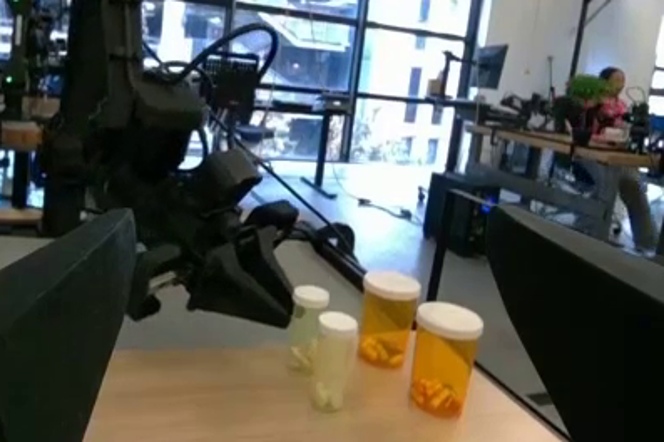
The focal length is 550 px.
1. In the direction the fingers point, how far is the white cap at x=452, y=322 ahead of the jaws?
Close to 21.6 centimeters.
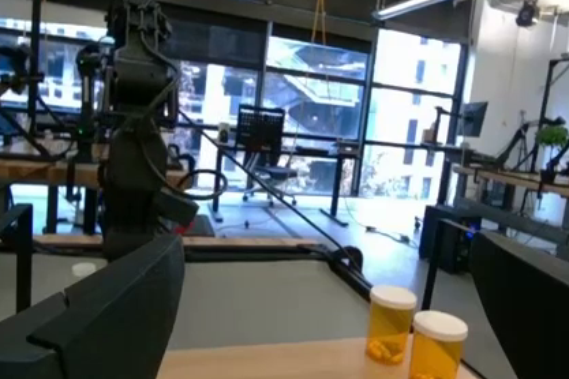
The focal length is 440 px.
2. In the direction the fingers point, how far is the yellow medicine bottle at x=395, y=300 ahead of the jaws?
Close to 26.5 centimeters.
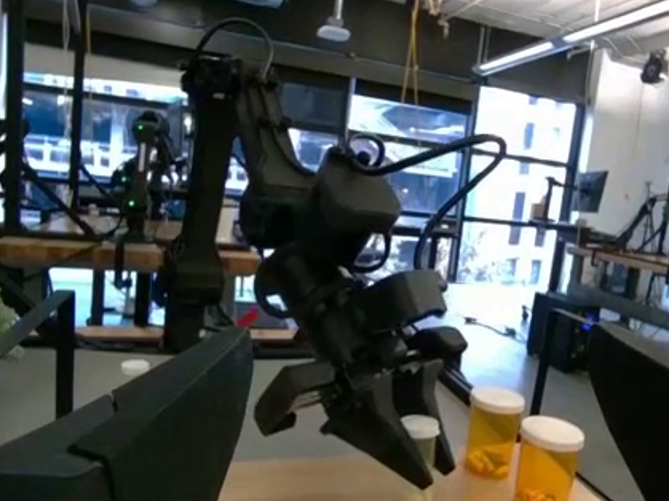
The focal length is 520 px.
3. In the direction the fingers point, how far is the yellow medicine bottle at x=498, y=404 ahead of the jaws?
Close to 26.7 centimeters.
